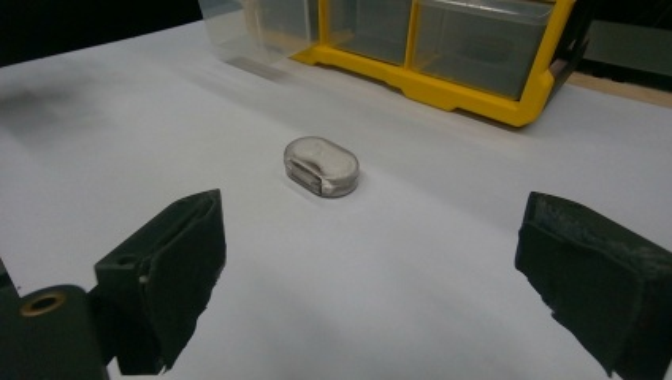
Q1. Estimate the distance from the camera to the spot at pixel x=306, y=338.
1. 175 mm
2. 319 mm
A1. 1

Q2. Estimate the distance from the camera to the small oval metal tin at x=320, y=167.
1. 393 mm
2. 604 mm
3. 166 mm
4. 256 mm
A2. 4

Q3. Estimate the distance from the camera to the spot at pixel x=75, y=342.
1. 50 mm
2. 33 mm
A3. 1

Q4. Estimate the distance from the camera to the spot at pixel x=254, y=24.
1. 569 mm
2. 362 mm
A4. 2

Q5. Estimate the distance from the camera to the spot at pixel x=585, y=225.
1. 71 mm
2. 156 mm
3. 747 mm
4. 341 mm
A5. 1

